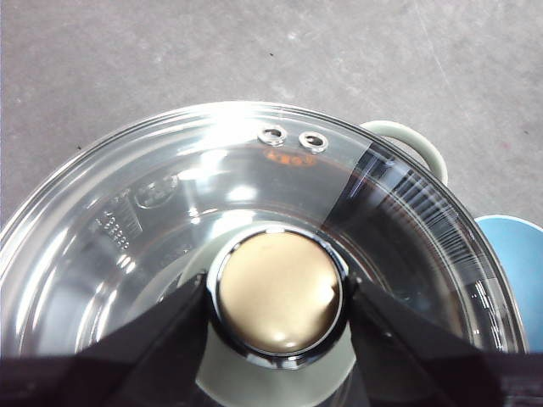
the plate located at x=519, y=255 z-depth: 0.317 m.
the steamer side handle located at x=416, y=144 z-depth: 0.252 m.
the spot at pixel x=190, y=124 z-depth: 0.215 m.
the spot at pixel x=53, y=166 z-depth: 0.344 m.
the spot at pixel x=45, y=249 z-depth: 0.186 m.
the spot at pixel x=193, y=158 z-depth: 0.219 m.
